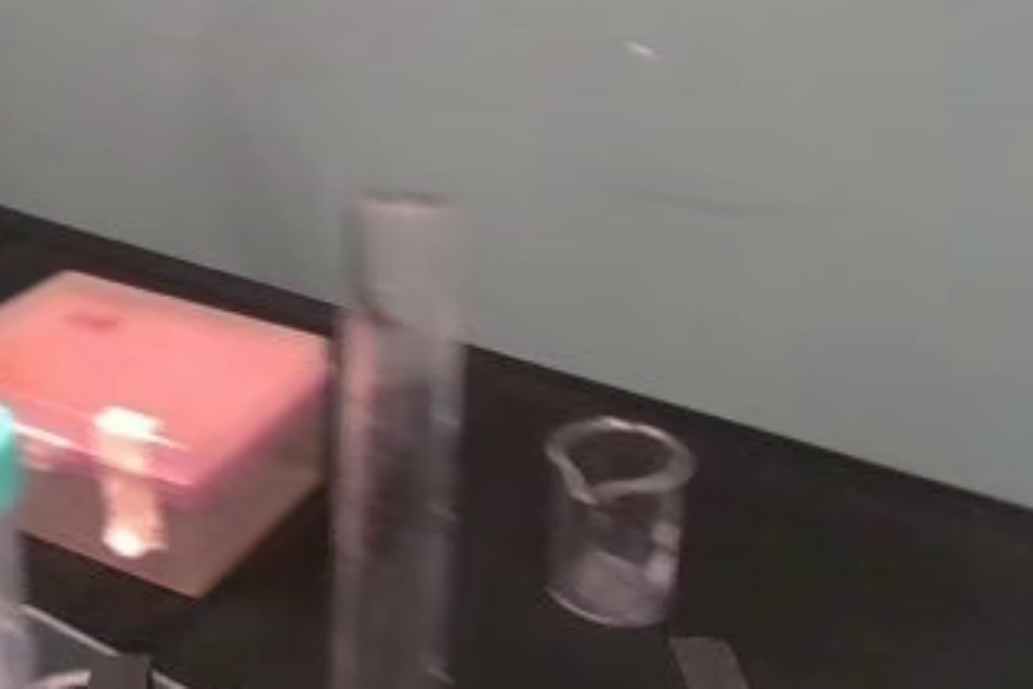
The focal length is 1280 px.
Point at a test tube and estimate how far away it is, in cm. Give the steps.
Position in the image: (401, 323)
Edges: (336, 560), (450, 565)
Size in the image = sqrt((450 - 336)^2 + (565 - 560)^2) = 114 px
Actual size ≈ 1.9 cm
Depth = focal length * actual size / size in the image = 1280 * 1.9 / 114 = 21.3 cm
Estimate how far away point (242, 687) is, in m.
0.363
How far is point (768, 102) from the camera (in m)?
0.726
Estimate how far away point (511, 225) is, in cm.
85.3
